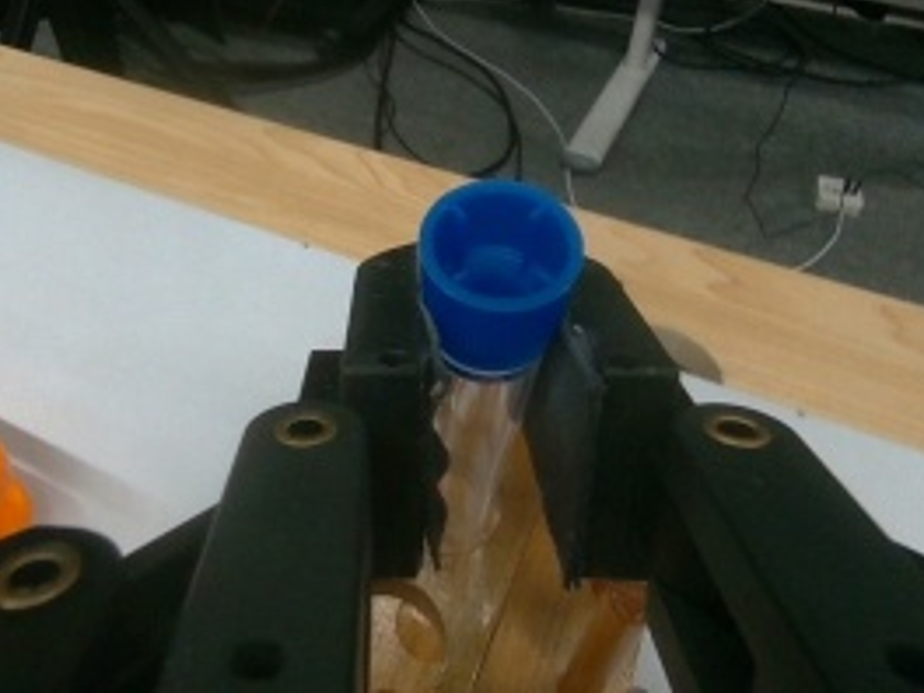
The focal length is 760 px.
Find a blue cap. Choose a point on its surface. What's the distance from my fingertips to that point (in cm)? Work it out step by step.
Where the fingertips would meet: pixel (461, 316), depth ≈ 11.2 cm
Blue cap: pixel (530, 229), depth ≈ 8.2 cm
Ahead = object depth - fingertip depth = 8.2 - 11.2 = -3.0 cm
Right of the fingertips ≈ 0.5 cm
Down from the fingertips ≈ -1.1 cm
Distance = sqrt(ahead^2 + right^2 + down^2) = sqrt((-3.0)^2 + 0.5^2 + (-1.1)^2) = 3.2 cm
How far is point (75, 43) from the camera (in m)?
1.467
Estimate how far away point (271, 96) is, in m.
1.585
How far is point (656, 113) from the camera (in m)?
1.531
